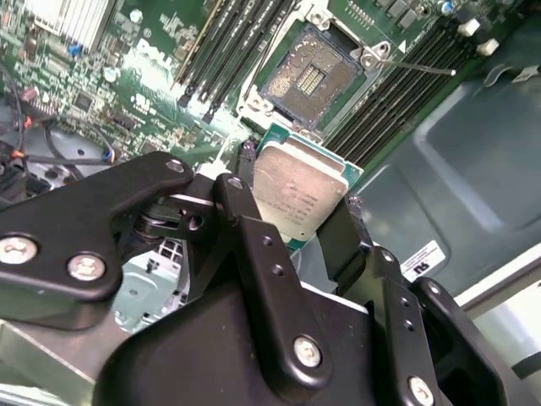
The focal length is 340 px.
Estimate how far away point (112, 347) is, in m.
0.060
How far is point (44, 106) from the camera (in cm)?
25.6
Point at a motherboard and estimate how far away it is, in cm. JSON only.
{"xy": [153, 51], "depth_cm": 23.4}
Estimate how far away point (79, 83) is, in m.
0.246
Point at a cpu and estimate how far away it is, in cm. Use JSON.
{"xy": [296, 193], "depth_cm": 14.9}
